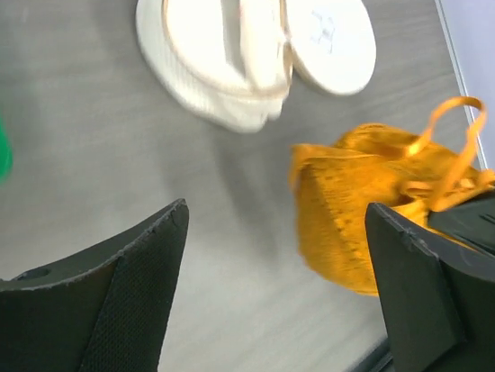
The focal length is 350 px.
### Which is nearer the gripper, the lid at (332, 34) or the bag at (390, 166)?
The bag is nearer.

